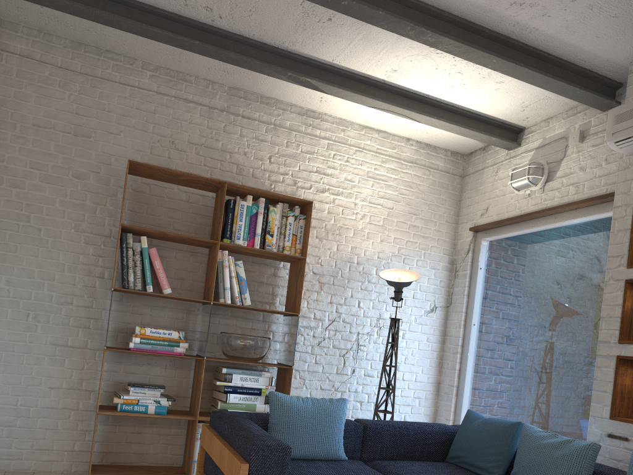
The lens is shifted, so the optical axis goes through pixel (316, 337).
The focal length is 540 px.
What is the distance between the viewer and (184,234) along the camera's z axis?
409 centimetres

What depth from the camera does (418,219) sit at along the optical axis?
4.85 meters

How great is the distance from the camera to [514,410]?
4.20 metres

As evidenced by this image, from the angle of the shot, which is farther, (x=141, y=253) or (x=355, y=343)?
(x=355, y=343)

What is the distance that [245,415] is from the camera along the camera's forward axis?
3345 mm

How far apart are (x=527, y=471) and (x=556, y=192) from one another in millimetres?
2086

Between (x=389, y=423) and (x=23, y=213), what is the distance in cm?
289

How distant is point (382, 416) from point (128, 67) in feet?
11.2

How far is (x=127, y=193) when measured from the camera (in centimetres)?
393

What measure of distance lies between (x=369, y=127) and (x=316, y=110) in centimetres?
50

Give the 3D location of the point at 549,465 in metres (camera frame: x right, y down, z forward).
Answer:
(1.28, 0.70, 2.95)

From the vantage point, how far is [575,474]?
2828 millimetres

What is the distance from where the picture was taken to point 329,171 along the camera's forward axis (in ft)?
14.8

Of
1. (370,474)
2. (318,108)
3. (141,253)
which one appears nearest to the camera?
(370,474)

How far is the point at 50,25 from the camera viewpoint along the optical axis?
3633mm

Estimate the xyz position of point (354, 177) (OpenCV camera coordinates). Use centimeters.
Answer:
(32, -137, 460)

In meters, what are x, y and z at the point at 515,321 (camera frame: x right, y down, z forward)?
(1.59, -0.13, 4.30)

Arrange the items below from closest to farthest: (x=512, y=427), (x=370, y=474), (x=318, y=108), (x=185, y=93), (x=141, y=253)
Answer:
(x=370, y=474), (x=512, y=427), (x=141, y=253), (x=185, y=93), (x=318, y=108)

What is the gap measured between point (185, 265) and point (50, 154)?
117 centimetres

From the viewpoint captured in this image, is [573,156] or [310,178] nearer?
[573,156]

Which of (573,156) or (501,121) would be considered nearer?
(573,156)

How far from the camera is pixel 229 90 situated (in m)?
4.18

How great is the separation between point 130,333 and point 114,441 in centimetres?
81
